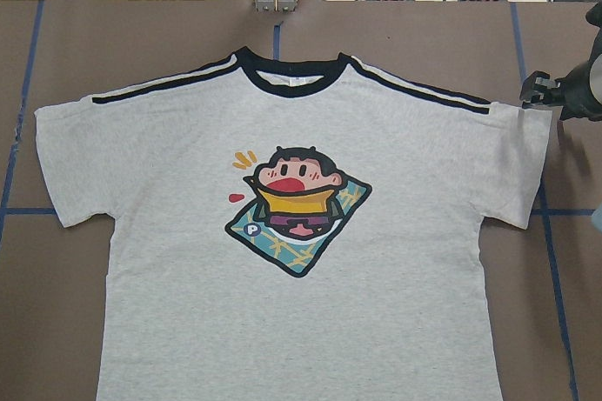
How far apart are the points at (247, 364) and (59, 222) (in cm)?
35.0
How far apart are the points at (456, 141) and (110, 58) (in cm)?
57.2
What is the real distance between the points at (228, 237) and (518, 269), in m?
0.42
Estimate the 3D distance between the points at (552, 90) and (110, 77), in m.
0.67
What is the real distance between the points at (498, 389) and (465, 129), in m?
0.40
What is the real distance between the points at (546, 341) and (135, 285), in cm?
57.2
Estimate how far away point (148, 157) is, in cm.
92.8
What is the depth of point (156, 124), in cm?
94.4
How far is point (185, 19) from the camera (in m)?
1.03
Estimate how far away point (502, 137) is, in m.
0.94
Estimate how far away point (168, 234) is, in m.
0.88
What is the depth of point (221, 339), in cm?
82.7
